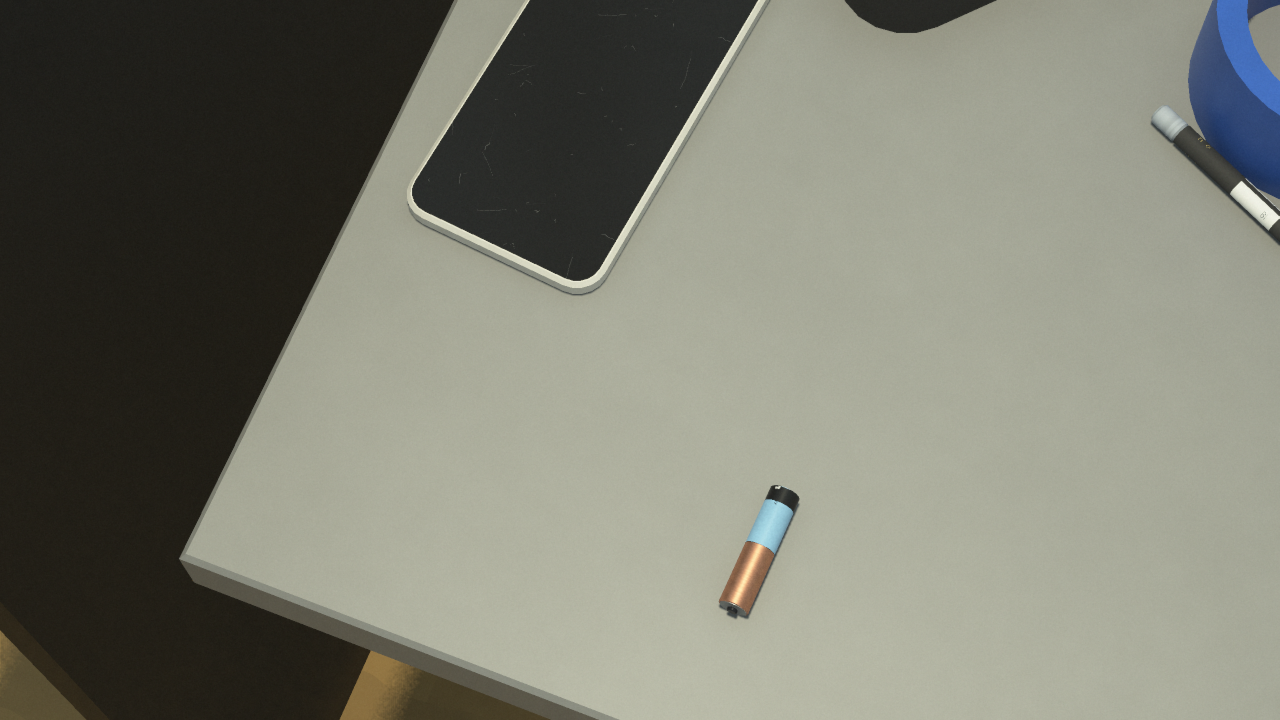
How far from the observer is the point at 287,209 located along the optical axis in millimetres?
1078

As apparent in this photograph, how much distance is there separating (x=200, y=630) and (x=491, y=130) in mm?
453

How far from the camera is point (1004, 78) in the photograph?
2.717 ft

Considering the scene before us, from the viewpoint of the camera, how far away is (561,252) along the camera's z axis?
794 millimetres

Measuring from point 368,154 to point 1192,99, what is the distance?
48.5cm

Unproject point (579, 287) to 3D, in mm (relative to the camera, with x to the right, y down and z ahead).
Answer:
(-21, -25, 791)

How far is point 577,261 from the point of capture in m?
0.793

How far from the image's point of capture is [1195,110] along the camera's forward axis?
0.819 meters

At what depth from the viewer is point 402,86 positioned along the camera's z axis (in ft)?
3.885

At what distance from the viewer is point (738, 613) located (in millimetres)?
748

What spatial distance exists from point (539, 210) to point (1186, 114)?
235mm

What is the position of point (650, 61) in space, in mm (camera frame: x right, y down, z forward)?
(4, -107, 824)

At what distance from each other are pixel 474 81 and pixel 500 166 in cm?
3.7

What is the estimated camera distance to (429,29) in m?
1.195

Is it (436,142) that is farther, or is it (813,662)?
(436,142)

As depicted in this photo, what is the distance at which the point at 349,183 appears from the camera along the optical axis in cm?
115.5

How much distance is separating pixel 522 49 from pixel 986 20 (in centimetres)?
17.0

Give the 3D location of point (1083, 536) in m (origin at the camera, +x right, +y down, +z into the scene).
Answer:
(0.147, 0.059, 0.759)

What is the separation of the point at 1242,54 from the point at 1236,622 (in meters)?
0.192
